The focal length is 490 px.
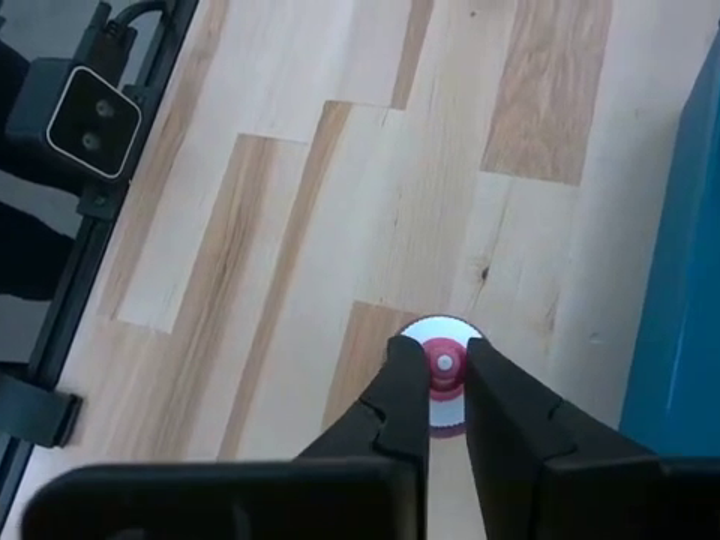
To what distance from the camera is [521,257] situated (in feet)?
0.710

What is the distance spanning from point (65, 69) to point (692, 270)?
270 millimetres

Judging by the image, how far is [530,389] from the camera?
77 mm

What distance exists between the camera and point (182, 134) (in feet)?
0.910

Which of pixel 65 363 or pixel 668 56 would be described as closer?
pixel 668 56

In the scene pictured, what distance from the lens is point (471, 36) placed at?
0.815 feet

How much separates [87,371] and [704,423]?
286mm

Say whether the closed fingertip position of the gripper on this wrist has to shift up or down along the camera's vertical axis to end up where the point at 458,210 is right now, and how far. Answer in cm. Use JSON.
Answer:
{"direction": "up", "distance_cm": 4.7}

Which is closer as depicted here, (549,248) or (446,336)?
(446,336)

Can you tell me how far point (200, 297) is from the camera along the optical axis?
0.822 feet

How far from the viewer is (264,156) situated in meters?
0.261

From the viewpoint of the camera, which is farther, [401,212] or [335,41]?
[335,41]

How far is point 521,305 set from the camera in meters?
0.212

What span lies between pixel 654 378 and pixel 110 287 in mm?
255

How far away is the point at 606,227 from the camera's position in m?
0.210

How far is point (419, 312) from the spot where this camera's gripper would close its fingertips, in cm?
11.4

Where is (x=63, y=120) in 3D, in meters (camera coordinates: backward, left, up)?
(-0.234, 0.136, 0.069)

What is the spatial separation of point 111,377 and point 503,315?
19.5cm

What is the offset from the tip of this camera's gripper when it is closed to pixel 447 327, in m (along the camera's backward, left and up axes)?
(-0.001, -0.001, 0.006)

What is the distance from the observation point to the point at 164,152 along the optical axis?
0.277 metres

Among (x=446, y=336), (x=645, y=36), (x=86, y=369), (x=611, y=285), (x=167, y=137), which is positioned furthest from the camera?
(x=167, y=137)

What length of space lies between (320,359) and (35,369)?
153 millimetres

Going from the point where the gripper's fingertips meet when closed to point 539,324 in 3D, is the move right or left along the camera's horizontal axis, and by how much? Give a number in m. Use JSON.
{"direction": "right", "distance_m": 0.060}

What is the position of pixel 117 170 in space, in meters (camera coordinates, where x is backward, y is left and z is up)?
(-0.264, 0.126, 0.052)

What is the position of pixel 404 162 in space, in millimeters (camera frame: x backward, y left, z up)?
(-241, -22, 53)

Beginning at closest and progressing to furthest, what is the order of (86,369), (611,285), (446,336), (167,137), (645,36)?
(446,336)
(611,285)
(645,36)
(86,369)
(167,137)

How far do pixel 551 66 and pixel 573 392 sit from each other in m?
0.156
